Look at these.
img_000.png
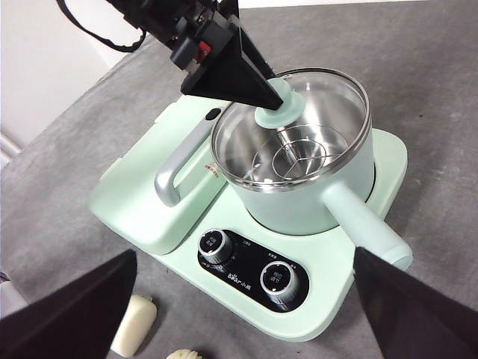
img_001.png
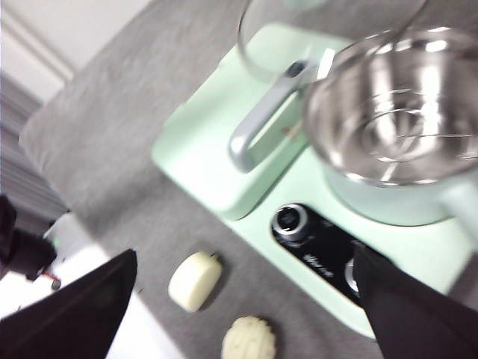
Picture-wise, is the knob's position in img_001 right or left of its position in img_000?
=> right
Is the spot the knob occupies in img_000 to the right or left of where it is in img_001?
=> left
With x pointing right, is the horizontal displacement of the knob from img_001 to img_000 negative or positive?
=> negative
